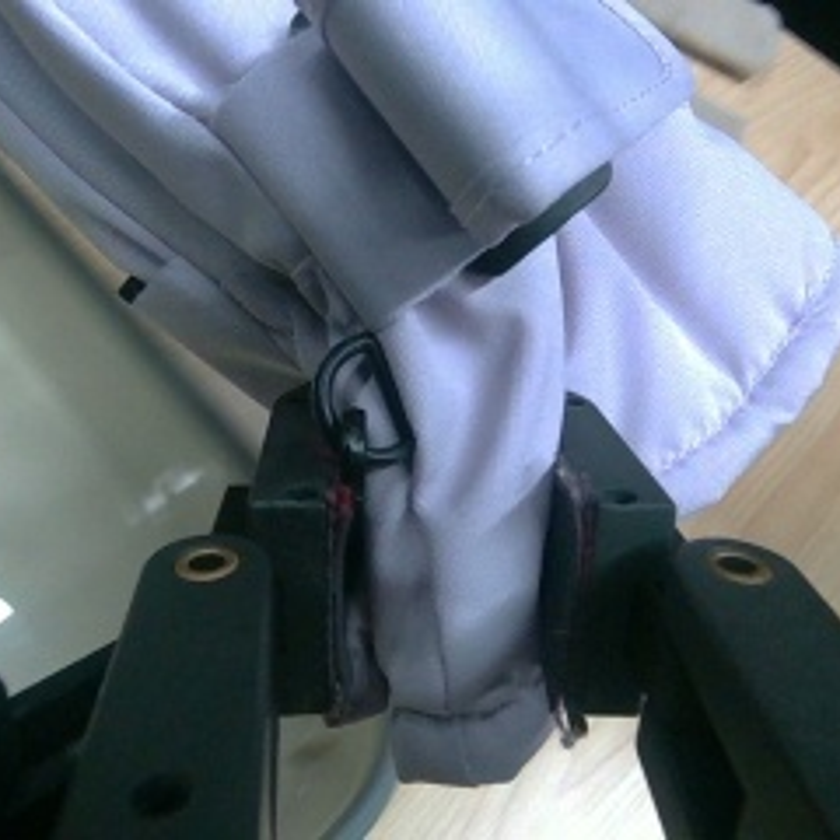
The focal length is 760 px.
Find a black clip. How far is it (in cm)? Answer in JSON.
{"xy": [344, 428], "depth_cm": 8.5}
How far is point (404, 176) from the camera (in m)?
0.080
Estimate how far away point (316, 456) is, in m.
0.085
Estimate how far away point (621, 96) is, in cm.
7.9
